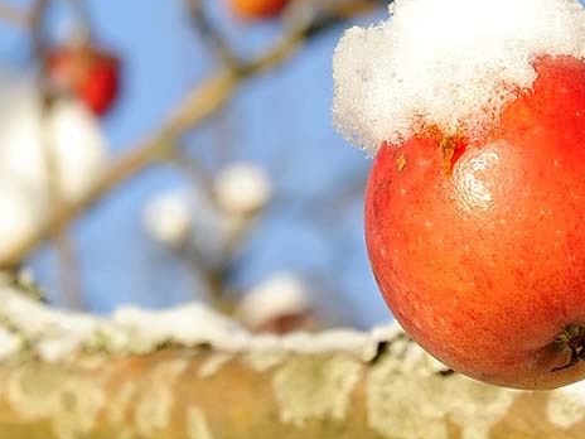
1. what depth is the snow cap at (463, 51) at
39.3 centimetres
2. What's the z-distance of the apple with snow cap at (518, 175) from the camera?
38.1 centimetres
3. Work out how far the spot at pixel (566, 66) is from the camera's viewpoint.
39.1 centimetres
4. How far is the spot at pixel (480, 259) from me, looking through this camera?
38.0 centimetres
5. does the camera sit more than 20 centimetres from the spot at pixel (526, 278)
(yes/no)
yes
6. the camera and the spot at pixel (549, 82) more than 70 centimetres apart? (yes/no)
no
